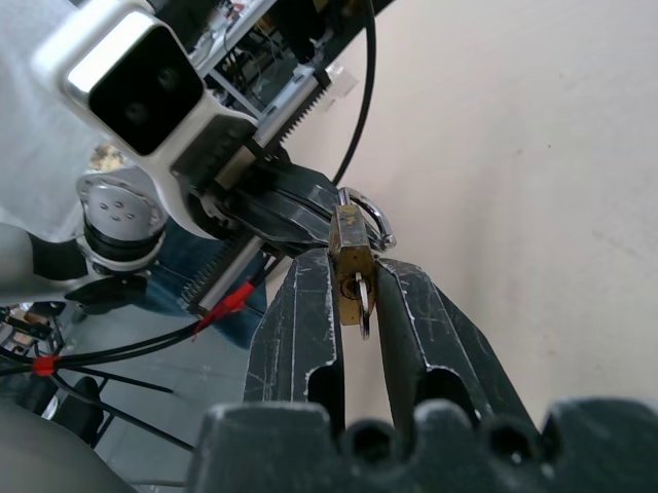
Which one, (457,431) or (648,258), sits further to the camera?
(648,258)

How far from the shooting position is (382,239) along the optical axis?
0.13 m

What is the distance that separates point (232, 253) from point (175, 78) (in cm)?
7.1

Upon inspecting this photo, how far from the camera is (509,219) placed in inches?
8.87

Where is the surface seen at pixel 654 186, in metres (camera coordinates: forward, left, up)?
(0.182, -0.151, 0.027)

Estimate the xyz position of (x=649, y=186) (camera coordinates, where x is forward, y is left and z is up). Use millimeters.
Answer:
(184, -150, 28)

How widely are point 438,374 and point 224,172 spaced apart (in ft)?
0.42

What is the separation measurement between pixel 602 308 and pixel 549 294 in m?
0.02

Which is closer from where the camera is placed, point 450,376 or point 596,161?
point 450,376

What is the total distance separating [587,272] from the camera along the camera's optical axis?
182mm

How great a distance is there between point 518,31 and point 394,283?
0.33 m

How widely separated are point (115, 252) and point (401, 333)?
27.5cm

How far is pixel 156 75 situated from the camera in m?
0.14

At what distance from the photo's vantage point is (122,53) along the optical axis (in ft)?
0.42

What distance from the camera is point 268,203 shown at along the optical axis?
16.1 centimetres

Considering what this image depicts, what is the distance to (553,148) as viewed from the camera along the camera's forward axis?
0.23 meters

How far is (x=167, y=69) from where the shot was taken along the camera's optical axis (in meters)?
0.14

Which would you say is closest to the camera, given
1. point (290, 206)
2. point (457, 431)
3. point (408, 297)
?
point (457, 431)

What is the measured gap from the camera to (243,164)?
0.17m

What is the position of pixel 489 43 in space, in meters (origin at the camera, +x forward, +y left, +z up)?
(0.333, -0.138, 0.169)

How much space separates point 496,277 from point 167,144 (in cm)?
17.0

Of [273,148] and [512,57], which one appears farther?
[512,57]

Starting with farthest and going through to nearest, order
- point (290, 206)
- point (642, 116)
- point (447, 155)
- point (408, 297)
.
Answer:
1. point (447, 155)
2. point (642, 116)
3. point (290, 206)
4. point (408, 297)
